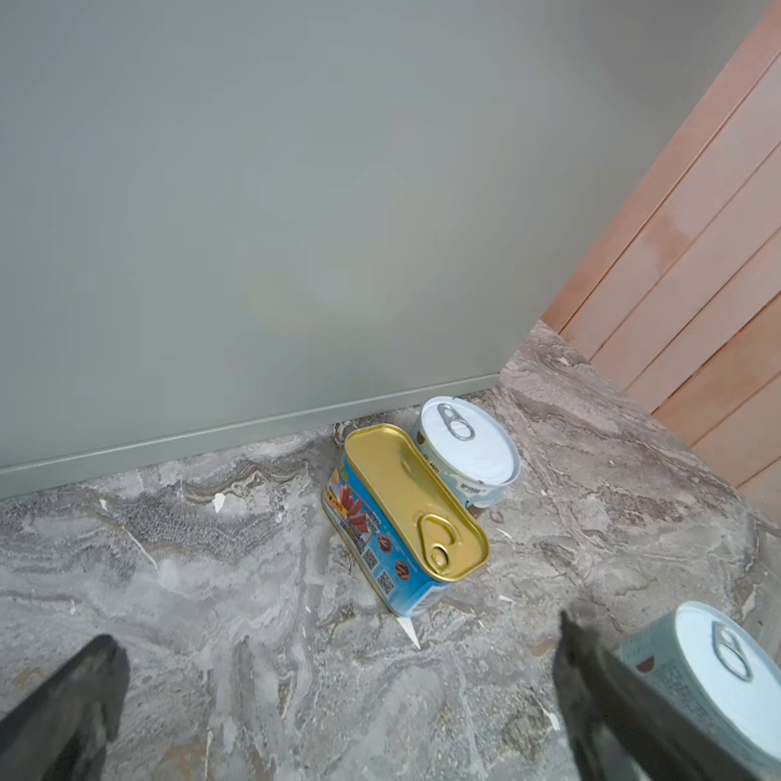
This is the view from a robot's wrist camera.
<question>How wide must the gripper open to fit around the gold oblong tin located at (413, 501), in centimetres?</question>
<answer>9.4 centimetres</answer>
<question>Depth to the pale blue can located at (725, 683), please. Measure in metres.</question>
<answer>0.233 metres</answer>
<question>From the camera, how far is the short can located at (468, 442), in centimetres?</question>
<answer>29.8 centimetres</answer>
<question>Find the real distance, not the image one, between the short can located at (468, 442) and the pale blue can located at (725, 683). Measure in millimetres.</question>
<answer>177 millimetres</answer>
